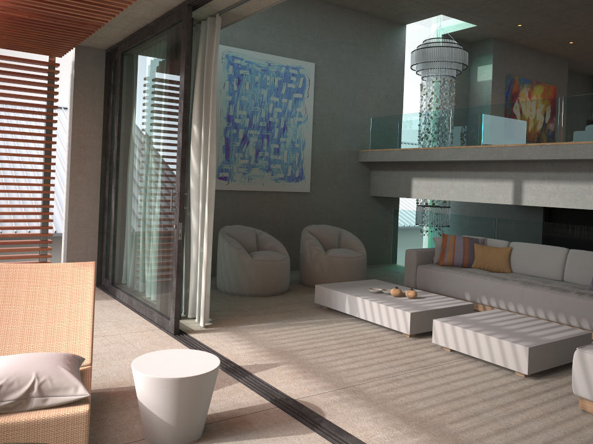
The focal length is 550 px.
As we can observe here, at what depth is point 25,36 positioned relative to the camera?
5462 millimetres

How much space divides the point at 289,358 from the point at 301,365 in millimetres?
175

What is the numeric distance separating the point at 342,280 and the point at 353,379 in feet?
10.6

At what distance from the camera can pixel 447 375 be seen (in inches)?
163

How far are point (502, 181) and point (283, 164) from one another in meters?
3.15

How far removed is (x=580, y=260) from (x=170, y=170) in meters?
4.47

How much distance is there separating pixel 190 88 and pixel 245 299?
8.32 ft

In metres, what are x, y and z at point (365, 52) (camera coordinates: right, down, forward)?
(1.18, -2.88, 9.13)

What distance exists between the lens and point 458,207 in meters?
9.94

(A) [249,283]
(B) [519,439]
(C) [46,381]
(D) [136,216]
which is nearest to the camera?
(C) [46,381]

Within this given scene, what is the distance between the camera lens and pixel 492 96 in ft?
33.9

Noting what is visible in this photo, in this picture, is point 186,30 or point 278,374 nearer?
point 278,374

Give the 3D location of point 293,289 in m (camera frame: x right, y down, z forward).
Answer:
(-0.04, 0.86, 7.15)

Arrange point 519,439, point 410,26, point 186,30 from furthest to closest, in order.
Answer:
point 410,26
point 186,30
point 519,439

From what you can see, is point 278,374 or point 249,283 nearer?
point 278,374

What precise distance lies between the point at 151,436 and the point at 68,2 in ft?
11.1

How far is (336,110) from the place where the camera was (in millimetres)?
8868

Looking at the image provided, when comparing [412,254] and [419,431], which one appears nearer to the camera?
[419,431]

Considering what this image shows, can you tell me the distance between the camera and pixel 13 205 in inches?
251

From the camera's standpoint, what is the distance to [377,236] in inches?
378

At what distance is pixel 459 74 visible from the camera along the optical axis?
965 cm

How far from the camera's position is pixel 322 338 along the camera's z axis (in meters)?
4.98

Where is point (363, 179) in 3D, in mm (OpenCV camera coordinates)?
(1138, -721, 9317)
